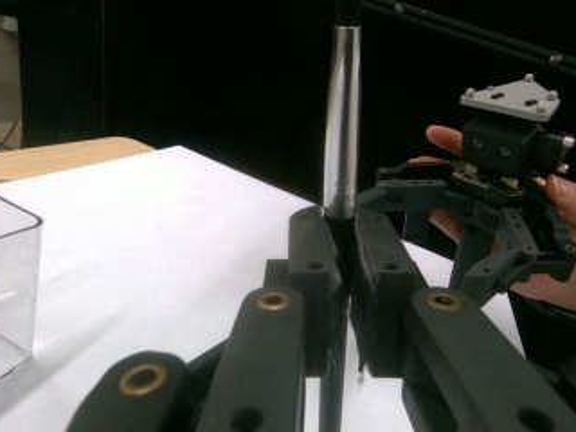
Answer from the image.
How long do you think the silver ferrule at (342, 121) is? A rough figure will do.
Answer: 4 centimeters.
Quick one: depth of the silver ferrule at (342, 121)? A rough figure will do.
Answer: 9 centimeters.
